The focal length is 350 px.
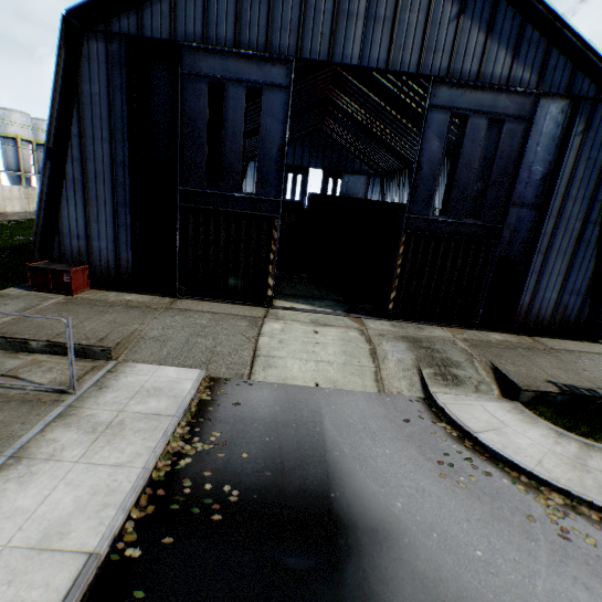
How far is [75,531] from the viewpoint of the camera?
577 centimetres

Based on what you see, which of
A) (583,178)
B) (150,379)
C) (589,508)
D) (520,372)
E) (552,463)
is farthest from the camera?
(583,178)

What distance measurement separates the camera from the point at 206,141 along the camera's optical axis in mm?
15410

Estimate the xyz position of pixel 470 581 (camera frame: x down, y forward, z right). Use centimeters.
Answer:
(481, 586, 288)

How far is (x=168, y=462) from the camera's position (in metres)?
7.75

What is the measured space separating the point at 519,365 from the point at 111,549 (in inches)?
562

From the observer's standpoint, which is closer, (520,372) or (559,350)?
(520,372)

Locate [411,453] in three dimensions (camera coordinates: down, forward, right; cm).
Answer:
(395, 895, 284)

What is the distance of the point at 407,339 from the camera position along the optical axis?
1510 centimetres

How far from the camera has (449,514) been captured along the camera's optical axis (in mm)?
7197

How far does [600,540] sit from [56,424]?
12.0 meters

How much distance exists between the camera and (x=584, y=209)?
16262 mm

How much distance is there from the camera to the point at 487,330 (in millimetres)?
17512

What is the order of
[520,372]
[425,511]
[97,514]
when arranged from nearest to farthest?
1. [97,514]
2. [425,511]
3. [520,372]

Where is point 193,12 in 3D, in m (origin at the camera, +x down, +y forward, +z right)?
(-11.30, 14.32, -4.22)

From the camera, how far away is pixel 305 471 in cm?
794

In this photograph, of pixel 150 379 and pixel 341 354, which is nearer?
pixel 150 379

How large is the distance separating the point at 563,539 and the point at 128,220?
1835cm

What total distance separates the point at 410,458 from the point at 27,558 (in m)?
7.73

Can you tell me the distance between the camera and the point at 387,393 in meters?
11.8

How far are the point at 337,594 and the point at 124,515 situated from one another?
390 centimetres

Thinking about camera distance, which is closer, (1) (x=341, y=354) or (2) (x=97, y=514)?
(2) (x=97, y=514)

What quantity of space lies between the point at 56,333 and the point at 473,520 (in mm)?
13131
